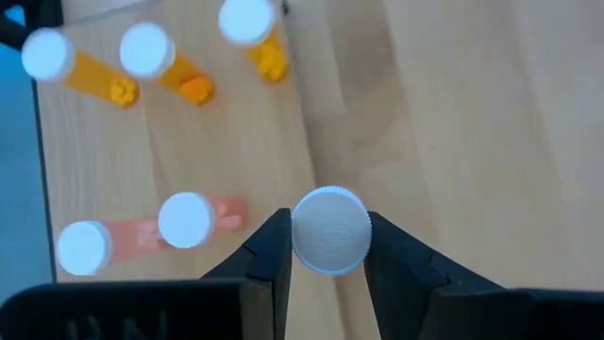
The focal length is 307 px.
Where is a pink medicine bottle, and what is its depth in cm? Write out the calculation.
Position in the image: (329, 229)
Endpoints: (331, 186), (331, 275)
Size in the image = 275 - 186 = 89 px
Actual size ≈ 2.9 cm
Distance from the camera = focal length × actual size / size in the image = 307 × 2.9 / 89 = 10.0 cm
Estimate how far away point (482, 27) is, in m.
0.245
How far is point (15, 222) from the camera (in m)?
0.296
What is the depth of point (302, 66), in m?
0.265
